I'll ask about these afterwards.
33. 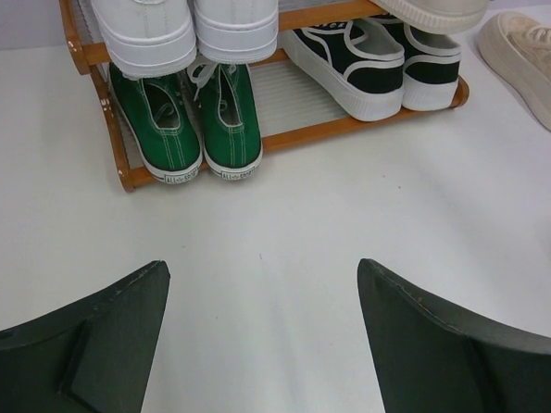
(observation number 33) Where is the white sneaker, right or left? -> Left.
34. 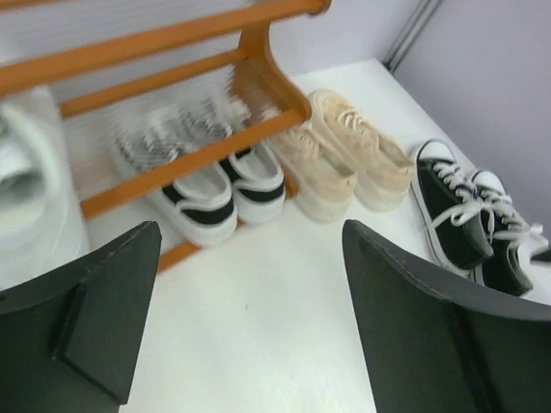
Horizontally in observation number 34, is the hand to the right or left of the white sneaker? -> Right.
